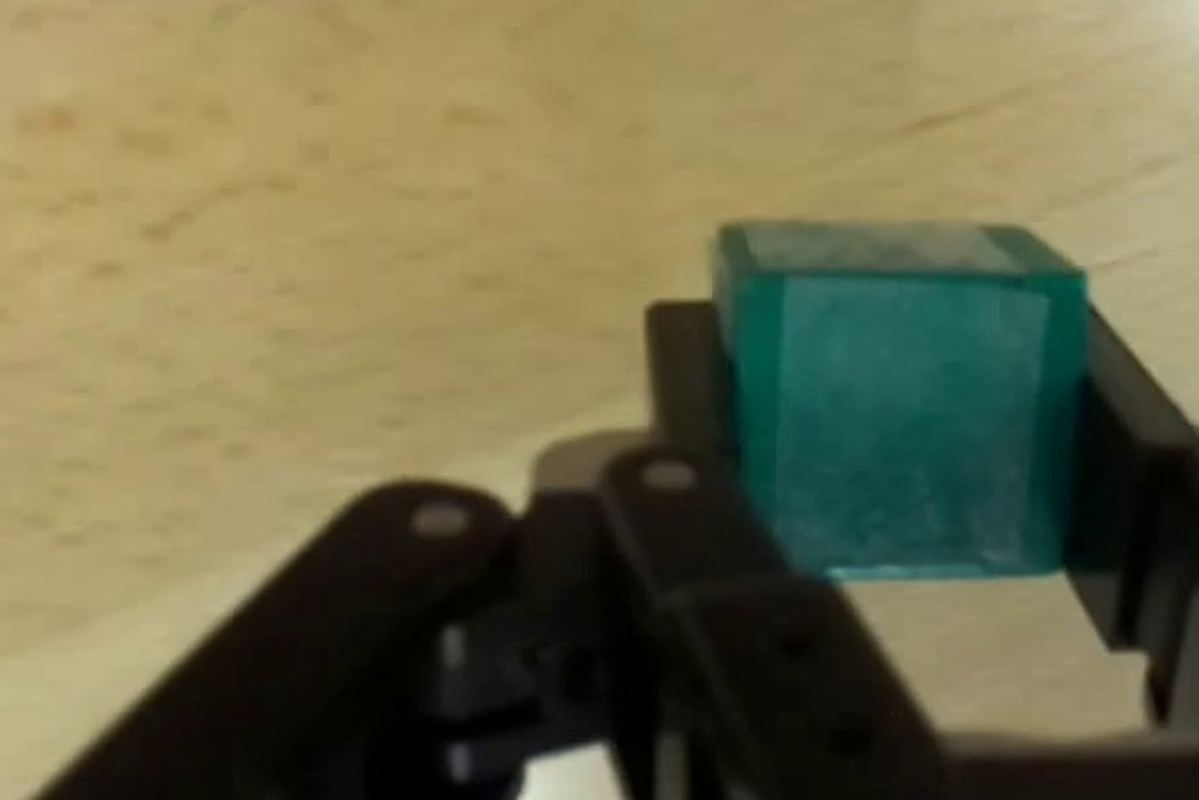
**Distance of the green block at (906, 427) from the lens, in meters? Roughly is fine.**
about 0.14m

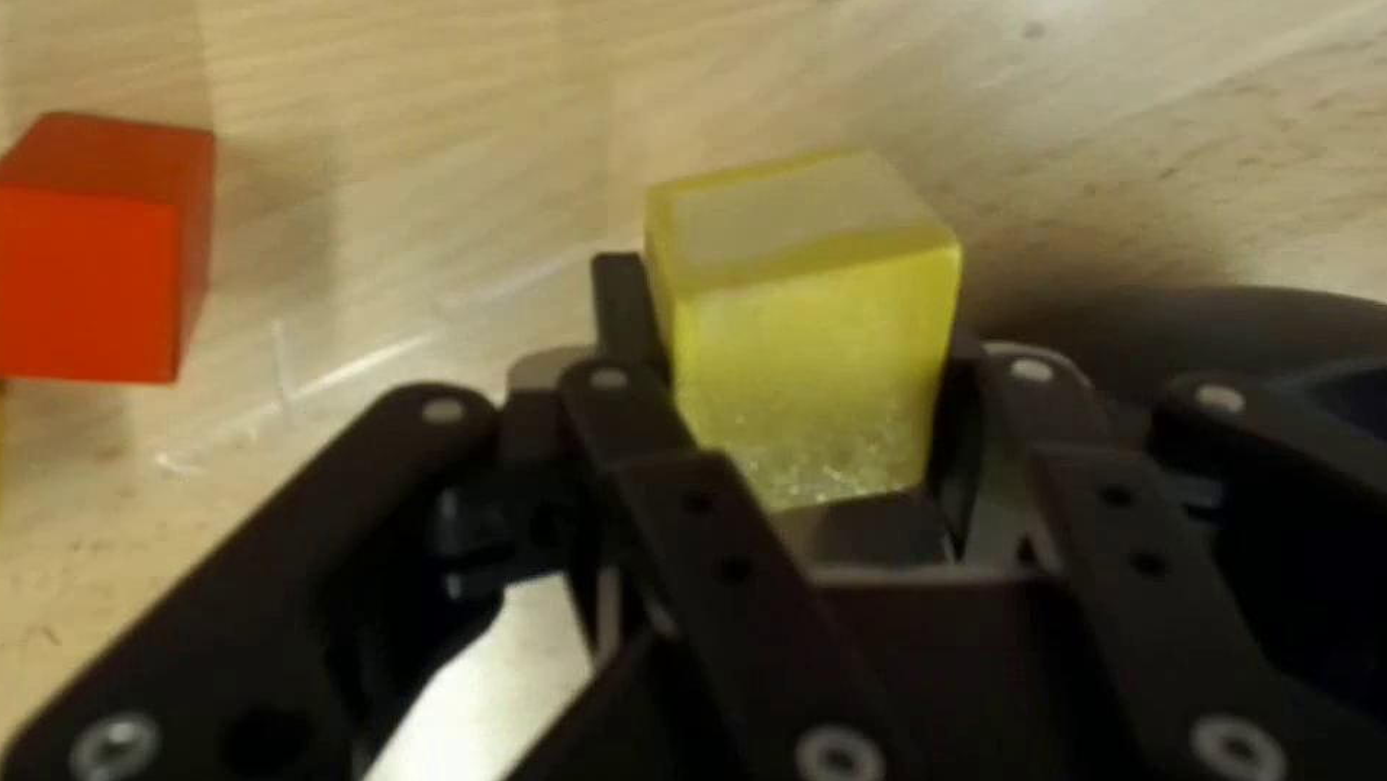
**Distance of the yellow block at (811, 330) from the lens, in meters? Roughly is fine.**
about 0.13m

